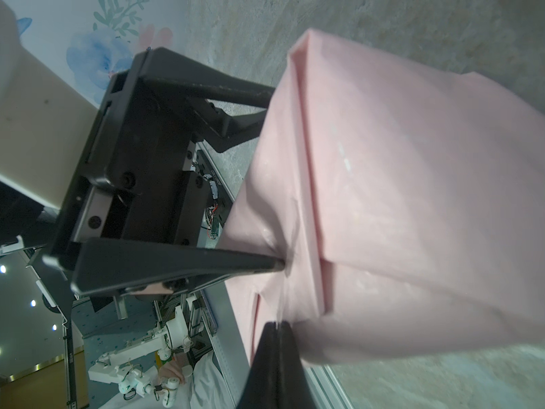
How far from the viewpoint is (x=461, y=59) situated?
0.14 m

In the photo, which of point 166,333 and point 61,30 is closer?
point 61,30

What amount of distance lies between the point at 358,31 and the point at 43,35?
578mm

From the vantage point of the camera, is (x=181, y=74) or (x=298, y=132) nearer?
(x=298, y=132)

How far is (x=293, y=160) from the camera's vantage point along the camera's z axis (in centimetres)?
6.6

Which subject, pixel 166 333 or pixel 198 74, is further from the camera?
pixel 166 333

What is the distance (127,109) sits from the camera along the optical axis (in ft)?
0.36

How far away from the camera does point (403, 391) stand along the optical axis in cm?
20.8

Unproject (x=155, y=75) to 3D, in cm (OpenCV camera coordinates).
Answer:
(-5.6, -5.9, 11.2)

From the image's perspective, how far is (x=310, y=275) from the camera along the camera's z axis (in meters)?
0.07

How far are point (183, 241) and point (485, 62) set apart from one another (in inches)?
7.95

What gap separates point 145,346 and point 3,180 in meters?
1.09

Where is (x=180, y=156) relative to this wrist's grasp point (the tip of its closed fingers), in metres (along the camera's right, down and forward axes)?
(-0.058, -0.079, 0.051)

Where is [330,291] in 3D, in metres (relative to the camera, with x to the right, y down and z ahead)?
(0.018, 0.025, 0.069)

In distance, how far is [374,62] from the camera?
2.03 inches

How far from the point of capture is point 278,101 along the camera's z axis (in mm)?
69

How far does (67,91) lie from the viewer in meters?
0.10

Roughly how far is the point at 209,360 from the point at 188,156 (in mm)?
1019

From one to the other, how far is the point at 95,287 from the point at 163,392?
3.023 feet

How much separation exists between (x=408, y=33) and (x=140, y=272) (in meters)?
0.21

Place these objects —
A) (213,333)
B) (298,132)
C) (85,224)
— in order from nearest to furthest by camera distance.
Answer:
(298,132)
(85,224)
(213,333)

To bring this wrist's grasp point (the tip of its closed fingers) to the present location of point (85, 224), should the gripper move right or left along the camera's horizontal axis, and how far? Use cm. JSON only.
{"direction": "left", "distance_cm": 8.6}

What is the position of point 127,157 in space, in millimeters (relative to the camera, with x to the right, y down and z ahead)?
(-70, -21, 111)

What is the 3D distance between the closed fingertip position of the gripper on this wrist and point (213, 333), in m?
0.70

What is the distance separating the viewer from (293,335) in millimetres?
81

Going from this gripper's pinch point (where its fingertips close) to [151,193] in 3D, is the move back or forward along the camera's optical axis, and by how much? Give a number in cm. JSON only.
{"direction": "forward", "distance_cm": 3.4}

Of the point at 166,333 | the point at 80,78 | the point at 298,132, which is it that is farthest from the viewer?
the point at 166,333
